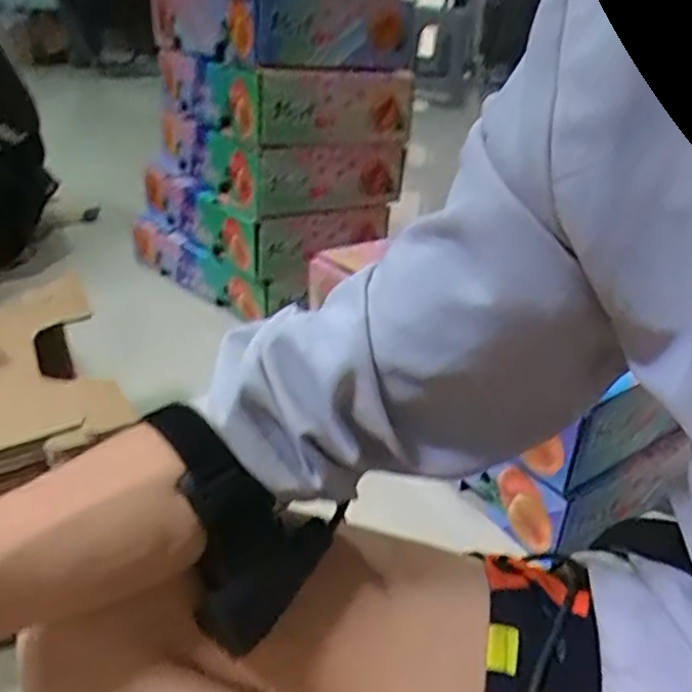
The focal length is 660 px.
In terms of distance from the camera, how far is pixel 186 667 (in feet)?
0.996

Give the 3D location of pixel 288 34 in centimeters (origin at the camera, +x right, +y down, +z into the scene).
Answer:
(-7.9, -42.8, 91.2)

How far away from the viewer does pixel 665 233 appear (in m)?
0.228

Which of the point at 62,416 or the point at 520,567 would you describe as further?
the point at 62,416

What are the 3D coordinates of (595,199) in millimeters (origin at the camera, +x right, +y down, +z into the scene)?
(87, -51, 233)

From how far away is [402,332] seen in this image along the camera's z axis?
278mm

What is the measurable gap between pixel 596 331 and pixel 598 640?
0.188 m

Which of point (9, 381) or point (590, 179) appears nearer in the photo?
point (590, 179)

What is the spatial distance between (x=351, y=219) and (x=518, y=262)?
0.805 m

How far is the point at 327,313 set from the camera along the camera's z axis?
0.999 feet

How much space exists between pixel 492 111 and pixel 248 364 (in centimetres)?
15.0

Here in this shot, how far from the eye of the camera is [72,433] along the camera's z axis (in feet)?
1.636

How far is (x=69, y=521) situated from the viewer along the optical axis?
0.261 m

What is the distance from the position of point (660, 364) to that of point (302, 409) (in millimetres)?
143

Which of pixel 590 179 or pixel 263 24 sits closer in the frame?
pixel 590 179

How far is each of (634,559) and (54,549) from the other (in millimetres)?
321

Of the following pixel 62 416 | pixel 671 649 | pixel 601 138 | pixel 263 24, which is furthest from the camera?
pixel 263 24

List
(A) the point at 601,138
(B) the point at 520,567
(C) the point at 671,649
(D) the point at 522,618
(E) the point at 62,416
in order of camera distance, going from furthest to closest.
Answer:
(E) the point at 62,416
(B) the point at 520,567
(D) the point at 522,618
(C) the point at 671,649
(A) the point at 601,138

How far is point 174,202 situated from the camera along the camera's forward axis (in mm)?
1211

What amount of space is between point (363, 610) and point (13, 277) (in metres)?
1.043

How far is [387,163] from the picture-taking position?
1.034 meters

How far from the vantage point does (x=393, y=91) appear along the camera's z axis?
0.991 m

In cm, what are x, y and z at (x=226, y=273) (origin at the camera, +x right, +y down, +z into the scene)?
(-19.6, -11.9, 109.4)
